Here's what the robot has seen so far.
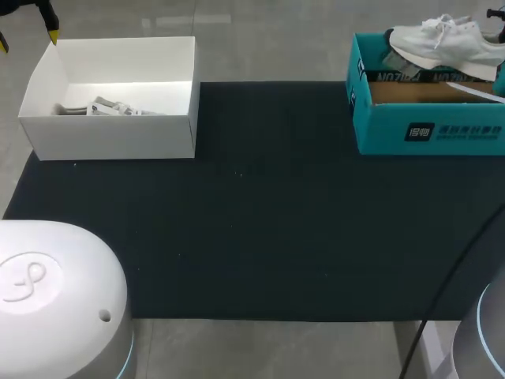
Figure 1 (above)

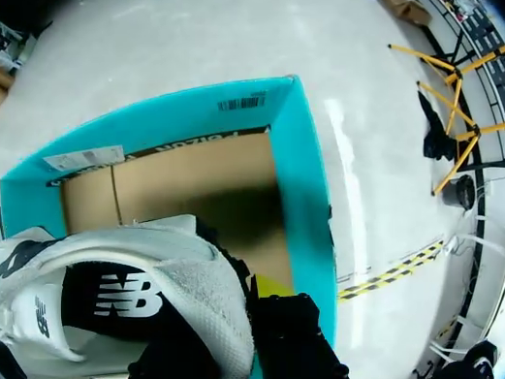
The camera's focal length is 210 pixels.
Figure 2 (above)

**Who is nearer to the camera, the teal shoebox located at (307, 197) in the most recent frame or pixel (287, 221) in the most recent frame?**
The teal shoebox located at (307, 197) in the most recent frame

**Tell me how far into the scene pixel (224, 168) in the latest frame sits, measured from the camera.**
286mm

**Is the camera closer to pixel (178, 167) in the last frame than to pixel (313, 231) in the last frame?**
No

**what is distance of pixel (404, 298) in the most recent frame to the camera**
1114mm

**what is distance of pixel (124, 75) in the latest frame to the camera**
277mm

